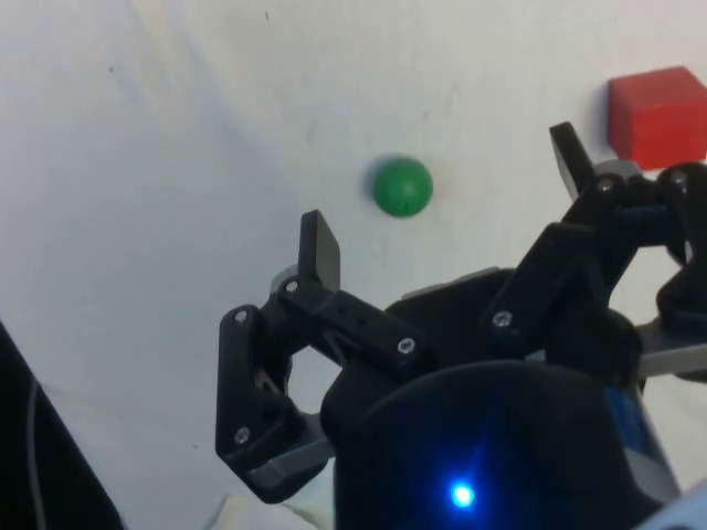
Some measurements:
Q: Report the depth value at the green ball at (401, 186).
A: 18 inches
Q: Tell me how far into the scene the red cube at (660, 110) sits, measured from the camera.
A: 17 inches
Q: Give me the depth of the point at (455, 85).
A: 18 inches
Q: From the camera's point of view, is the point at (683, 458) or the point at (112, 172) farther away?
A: the point at (683, 458)
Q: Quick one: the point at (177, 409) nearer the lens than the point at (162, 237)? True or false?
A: false
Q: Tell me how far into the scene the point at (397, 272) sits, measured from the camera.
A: 22 inches
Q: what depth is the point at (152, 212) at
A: 21 inches
